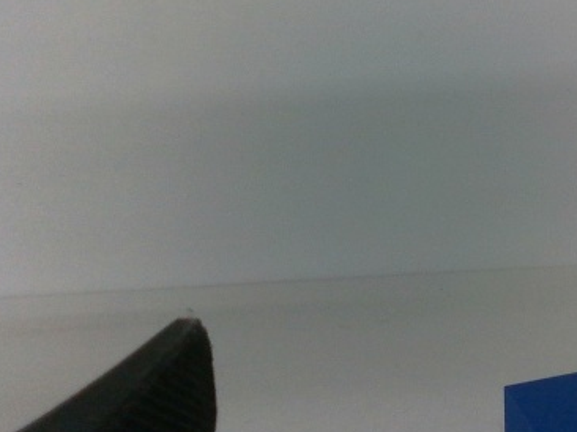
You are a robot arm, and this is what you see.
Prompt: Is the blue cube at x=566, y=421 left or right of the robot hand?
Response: right

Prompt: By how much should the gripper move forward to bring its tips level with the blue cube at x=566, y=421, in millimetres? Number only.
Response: 182

